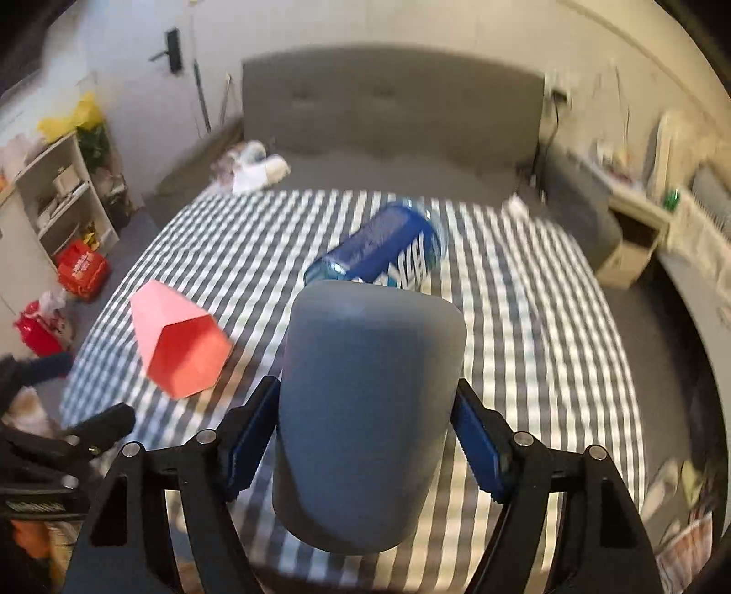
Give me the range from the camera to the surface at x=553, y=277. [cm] 26.1 cm
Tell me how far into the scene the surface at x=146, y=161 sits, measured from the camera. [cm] 114.7 cm
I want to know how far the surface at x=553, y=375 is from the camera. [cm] 18.7 cm
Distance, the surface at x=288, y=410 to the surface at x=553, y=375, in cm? 20.5 cm
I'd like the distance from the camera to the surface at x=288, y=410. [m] 0.086 m
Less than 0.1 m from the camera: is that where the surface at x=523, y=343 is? no
